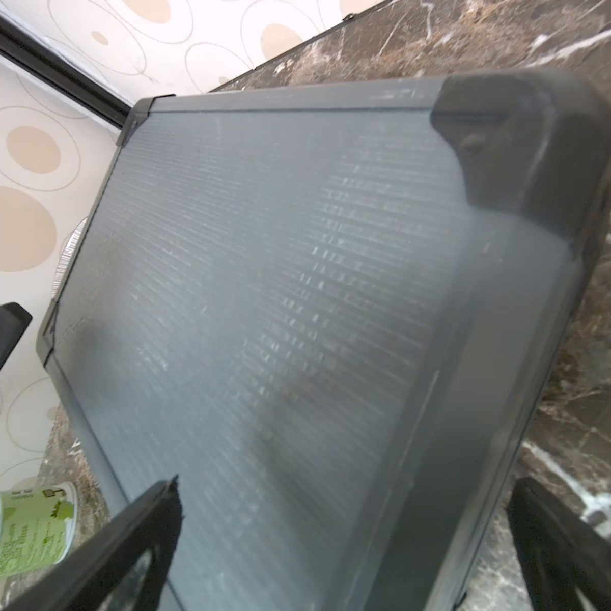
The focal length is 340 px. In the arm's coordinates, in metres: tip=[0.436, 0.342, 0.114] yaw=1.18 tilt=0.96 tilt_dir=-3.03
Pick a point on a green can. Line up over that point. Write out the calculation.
Green can: at (22, 528)
Going straight down, the gripper lands at: (345, 498)
Gap right in the picture ≈ -0.413 m
Gap up in the picture ≈ -0.069 m
Picture right, in the arm's axes = (cos(yaw), sin(yaw)) = (cos(1.18), sin(1.18)) = (0.381, 0.925)
Picture up, in the arm's axes = (-sin(yaw), cos(yaw)) = (-0.925, 0.381)
Move = gap right × picture right + gap up × picture up = -0.413 × (0.381, 0.925) + (-0.069) × (-0.925, 0.381) = (-0.094, -0.408) m
New position = tip + move = (0.436, 0.342) + (-0.094, -0.408) = (0.342, -0.066) m
Length of the move = √((-0.094)² + (-0.408)²) = 0.419 m
Lined up already (within 0.02 m)? 0.419 ≥ 0.02, so no
